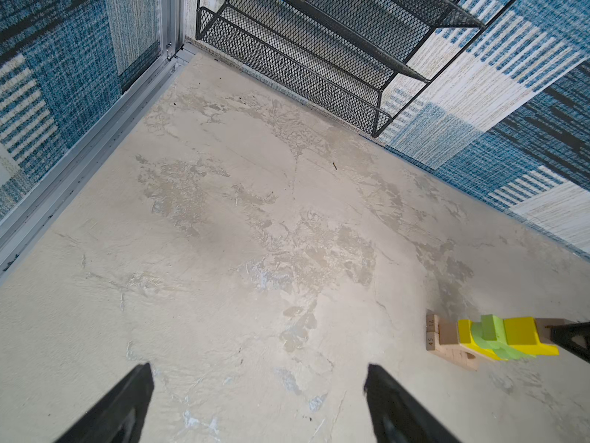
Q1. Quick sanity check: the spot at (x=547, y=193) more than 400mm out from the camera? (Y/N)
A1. Y

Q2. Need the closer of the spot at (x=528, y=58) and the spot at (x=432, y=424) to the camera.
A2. The spot at (x=432, y=424)

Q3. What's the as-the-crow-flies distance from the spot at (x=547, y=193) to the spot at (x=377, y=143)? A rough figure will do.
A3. 377mm

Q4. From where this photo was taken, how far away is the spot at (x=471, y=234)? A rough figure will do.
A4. 564mm

